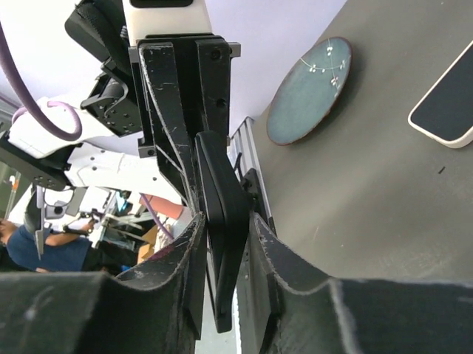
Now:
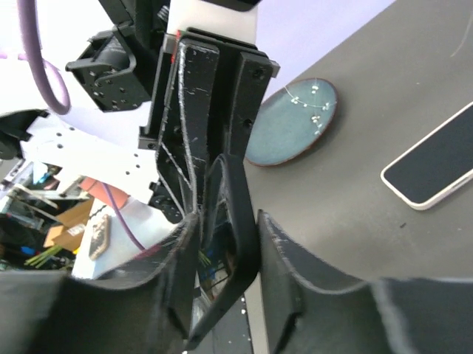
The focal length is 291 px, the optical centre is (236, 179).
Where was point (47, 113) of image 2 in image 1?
[81, 144]
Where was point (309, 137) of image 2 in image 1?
[329, 102]
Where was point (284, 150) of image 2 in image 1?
[308, 122]
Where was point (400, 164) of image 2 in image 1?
[427, 101]
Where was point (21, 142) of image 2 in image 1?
[65, 172]
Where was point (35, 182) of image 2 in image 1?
[119, 209]
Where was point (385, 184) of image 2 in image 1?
[414, 128]
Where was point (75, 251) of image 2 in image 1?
hidden
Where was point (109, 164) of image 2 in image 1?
[140, 174]
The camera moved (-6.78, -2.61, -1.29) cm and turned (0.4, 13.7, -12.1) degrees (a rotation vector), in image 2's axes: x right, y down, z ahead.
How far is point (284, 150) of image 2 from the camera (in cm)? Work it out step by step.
In image 1: (308, 122)
Lens distortion: small
With the camera's turn undone = (308, 122) rotated by (-0.4, -13.7, 12.1) degrees = (247, 135)
Shift in x = 247 - 284 = -37 px
Pixels from centre = 247 - 236 = 11 px
Depth = (focal length * move right - pixels from centre * move ahead) / shift = (291 * (-6.78) - 11 * (-1.29)) / (-37) = (-1972.98 - (-14.19)) / (-37) = -1958.79 / (-37) = 52.9 cm
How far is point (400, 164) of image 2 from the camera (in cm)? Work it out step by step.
In image 1: (427, 101)
Lens distortion: small
With the camera's turn undone = (427, 101) rotated by (-0.4, -13.7, 12.1) degrees = (350, 142)
Shift in x = 350 - 400 = -50 px
Pixels from centre = 350 - 236 = 114 px
Depth = (focal length * move right - pixels from centre * move ahead) / shift = (291 * (-6.78) - 114 * (-1.29)) / (-50) = (-1972.98 - (-147.06)) / (-50) = -1825.92 / (-50) = 36.5 cm
